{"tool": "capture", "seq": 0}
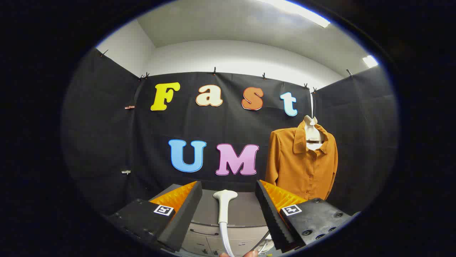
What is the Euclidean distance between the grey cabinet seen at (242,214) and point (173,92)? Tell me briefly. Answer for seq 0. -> About 114.1 cm, straight-line.
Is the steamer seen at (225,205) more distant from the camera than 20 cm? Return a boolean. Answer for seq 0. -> True
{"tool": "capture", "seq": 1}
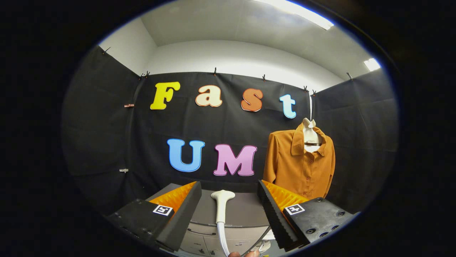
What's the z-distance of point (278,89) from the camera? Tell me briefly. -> Close to 111.6 cm.
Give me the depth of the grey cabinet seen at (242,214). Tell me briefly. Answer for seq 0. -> 36.1 cm or so.
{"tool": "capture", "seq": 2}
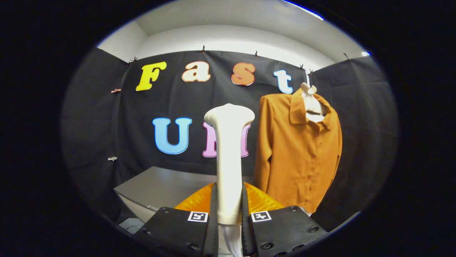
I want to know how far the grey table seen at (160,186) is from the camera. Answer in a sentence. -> The camera is 34.6 cm from the grey table seen at (160,186).
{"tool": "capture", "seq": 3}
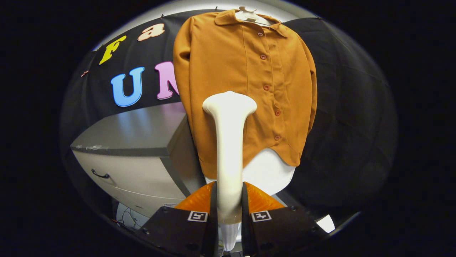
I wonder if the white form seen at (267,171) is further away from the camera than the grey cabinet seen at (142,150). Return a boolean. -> True
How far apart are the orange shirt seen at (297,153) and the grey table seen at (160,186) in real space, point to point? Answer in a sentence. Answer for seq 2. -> That's roughly 52.3 cm.
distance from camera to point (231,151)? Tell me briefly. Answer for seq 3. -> Roughly 13.6 cm.
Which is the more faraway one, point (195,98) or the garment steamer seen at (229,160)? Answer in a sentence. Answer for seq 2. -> That would be point (195,98).
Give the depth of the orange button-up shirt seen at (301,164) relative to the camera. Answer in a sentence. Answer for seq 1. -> It's roughly 43.6 cm from the lens.
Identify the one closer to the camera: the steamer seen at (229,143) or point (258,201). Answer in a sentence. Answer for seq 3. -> Pretty sure it's point (258,201).
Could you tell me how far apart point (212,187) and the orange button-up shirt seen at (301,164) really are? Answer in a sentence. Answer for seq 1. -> I'd say 77.6 cm.
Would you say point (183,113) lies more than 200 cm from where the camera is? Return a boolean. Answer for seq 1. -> False
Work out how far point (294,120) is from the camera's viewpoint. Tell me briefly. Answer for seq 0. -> Estimated at 109.4 cm.
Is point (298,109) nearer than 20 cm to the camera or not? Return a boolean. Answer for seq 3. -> False
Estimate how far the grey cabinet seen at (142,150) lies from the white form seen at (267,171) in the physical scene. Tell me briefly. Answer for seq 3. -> Looks like 37.2 cm.
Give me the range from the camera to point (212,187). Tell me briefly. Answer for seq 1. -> Looks like 91.2 cm.
